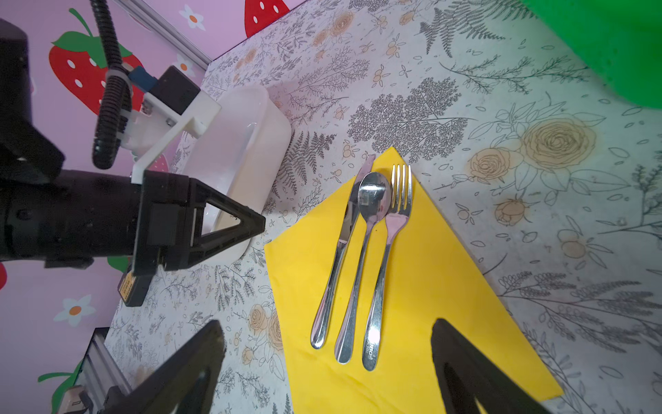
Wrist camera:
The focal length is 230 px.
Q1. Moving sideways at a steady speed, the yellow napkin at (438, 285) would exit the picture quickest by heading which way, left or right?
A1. right

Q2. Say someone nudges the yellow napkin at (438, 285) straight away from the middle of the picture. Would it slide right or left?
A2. right

